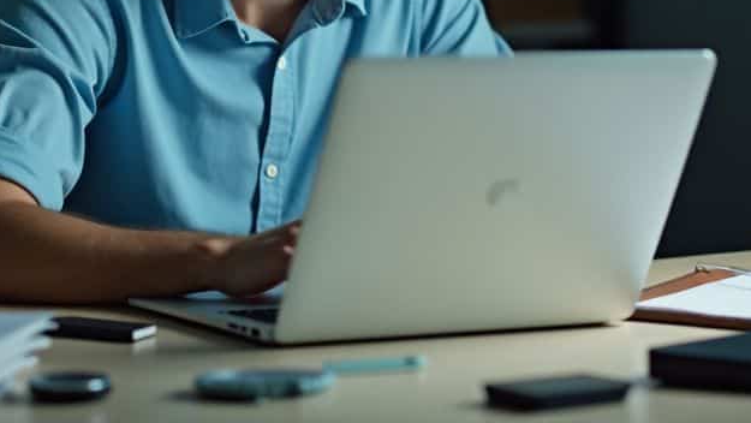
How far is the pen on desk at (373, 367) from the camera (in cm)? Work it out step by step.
Endpoints: (324, 369), (424, 363)
True size ~ 7.0 cm
Size in pixels = sqrt((424 - 324)**2 + (369 - 363)**2) = 100 px
Focal length ~ 2120 px
Depth = focal length * true size / size in pixels = 2120 * 7.0 / 100 = 148.4 cm
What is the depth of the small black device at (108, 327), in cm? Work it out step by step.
Endpoints: (50, 324), (155, 335)
True size ~ 7.9 cm
Size in pixels = sqrt((155 - 50)**2 + (335 - 324)**2) = 106 px
Depth = focal length * true size / size in pixels = 2120 * 7.9 / 106 = 158.0 cm
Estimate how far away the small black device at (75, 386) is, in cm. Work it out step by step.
Endpoints: (27, 387), (112, 387)
True size ~ 5.6 cm
Size in pixels = 112 - 27 = 85 px
Depth = focal length * true size / size in pixels = 2120 * 5.6 / 85 = 139.7 cm
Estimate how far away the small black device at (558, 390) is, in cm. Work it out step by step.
Endpoints: (484, 399), (631, 385)
True size ~ 9.8 cm
Size in pixels = sqrt((631 - 484)**2 + (399 - 385)**2) = 148 px
Depth = focal length * true size / size in pixels = 2120 * 9.8 / 148 = 140.4 cm
